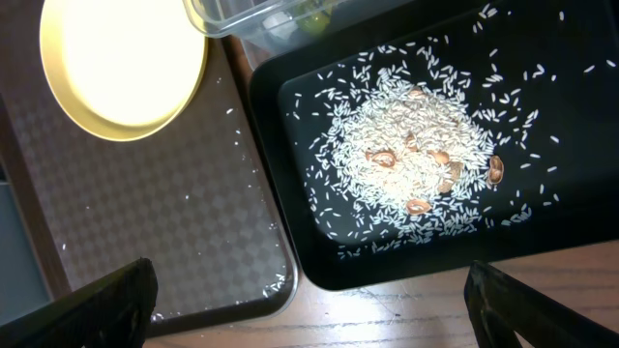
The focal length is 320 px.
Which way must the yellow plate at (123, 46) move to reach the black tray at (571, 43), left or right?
Right
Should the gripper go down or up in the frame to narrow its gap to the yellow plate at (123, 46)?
Up
